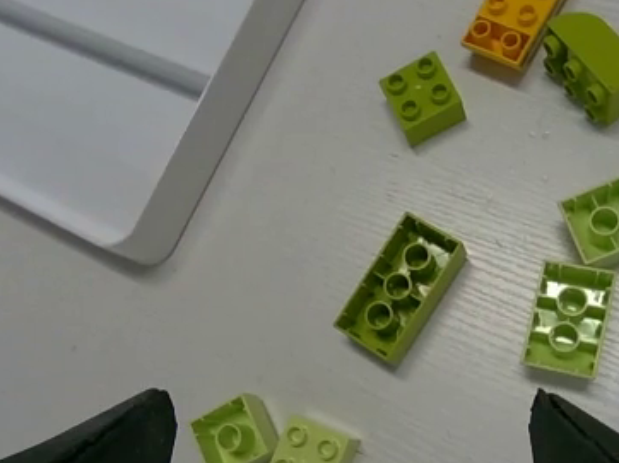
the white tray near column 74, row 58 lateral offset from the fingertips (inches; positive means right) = -7.1
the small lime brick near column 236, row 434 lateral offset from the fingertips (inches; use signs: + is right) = -2.5
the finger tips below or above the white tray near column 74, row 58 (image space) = below
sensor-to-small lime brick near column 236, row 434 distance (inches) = 12.8
